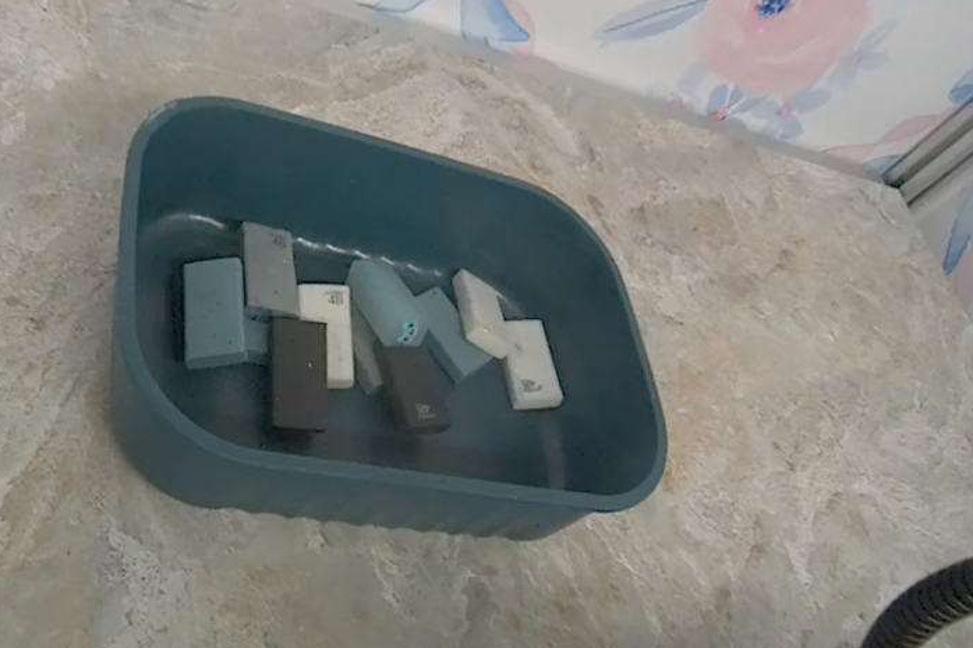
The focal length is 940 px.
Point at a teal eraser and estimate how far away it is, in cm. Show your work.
Pixel: (377, 284)
Opposite edges: (356, 259), (412, 345)
Size in the image = √((412 - 356)² + (345 - 259)²) = 103 px
Actual size ≈ 4.7 cm
Distance from the camera = focal length · actual size / size in the image = 940 · 4.7 / 103 = 42.9 cm
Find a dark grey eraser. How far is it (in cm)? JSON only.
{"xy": [265, 244], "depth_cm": 42.7}
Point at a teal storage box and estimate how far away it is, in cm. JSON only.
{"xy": [227, 163], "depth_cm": 42.2}
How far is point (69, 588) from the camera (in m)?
0.332
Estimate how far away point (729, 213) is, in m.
0.668
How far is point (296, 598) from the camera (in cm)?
36.9
